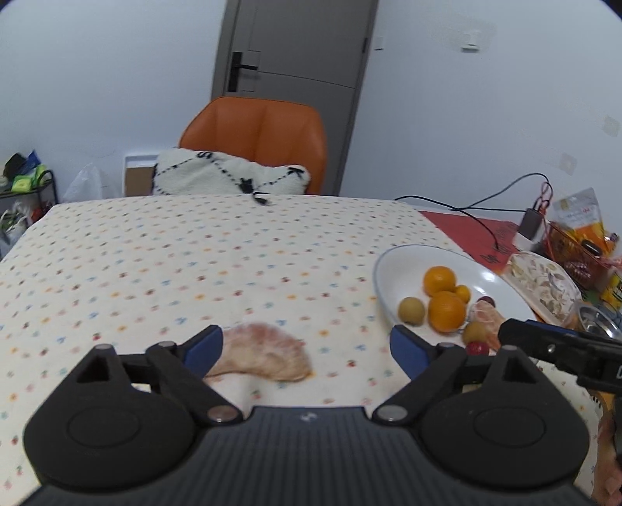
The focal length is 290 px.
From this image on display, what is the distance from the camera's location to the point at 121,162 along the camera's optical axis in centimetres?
137.7

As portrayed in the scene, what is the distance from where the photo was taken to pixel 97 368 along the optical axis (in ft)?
0.246

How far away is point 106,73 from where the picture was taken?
1.052 meters

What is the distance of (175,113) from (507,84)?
5.277 ft

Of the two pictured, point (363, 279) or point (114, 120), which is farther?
point (114, 120)

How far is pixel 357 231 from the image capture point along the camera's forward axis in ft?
1.451

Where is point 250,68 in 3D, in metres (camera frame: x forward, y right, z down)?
(1.333, -0.324, -1.063)

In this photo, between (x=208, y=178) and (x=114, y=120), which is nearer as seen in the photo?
(x=208, y=178)

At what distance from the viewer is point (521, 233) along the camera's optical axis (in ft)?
1.811

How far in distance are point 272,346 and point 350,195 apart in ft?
5.606

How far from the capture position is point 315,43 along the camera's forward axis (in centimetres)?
135.2

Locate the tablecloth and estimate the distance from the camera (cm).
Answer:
(194, 265), 30.6 cm

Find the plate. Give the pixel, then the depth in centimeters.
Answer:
[393, 273], 31.1 centimeters

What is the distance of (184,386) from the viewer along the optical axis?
6.9 centimetres

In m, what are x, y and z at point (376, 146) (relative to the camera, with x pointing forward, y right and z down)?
(1.521, 0.383, -0.642)

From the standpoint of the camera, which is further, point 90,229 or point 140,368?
point 90,229

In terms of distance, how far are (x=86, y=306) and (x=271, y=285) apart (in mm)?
195

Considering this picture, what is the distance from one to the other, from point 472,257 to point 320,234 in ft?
0.924

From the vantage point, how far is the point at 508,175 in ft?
2.577
